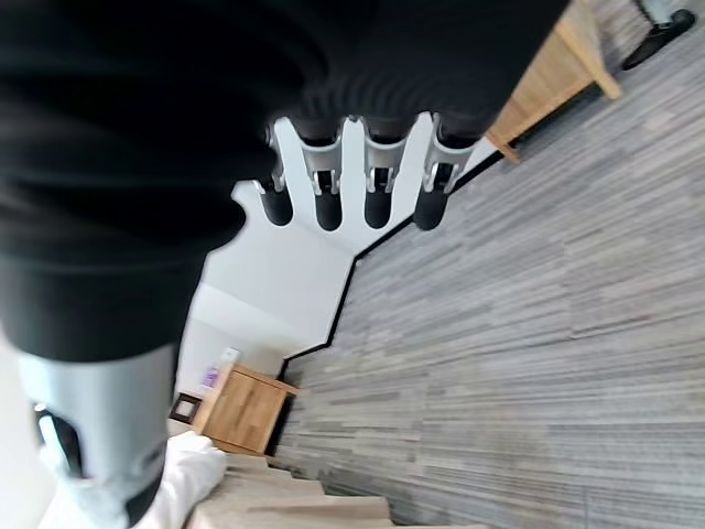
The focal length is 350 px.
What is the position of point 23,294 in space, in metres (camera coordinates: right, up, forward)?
(-0.046, -0.002, 0.051)

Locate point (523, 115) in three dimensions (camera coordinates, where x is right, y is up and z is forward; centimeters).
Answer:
(56.5, 50.0, 105.0)

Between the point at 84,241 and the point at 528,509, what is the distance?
798 mm

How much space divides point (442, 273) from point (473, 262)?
12.7cm

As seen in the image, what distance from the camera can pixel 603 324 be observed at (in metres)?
0.66

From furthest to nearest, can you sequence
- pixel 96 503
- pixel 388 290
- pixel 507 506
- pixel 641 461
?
pixel 388 290 → pixel 507 506 → pixel 641 461 → pixel 96 503

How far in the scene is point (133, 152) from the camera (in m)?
0.05

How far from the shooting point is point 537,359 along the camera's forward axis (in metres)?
0.74

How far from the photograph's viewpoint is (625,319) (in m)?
0.64

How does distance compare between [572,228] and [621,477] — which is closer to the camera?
[621,477]

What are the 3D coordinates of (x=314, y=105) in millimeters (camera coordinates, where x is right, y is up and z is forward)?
(-5, 38, 75)

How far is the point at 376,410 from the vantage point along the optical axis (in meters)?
1.11

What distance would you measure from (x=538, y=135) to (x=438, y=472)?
3.402 feet

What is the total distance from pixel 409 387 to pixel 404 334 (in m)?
0.20

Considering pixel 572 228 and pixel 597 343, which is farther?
pixel 572 228

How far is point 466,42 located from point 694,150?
945mm

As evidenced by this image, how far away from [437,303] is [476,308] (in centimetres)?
16.3

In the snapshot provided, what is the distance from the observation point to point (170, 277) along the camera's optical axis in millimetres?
61

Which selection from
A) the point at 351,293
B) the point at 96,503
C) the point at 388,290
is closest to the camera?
the point at 96,503

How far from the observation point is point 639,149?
785 mm

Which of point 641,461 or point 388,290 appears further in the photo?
point 388,290

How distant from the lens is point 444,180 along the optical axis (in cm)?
14.0

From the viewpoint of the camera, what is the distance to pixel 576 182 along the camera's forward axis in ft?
2.91
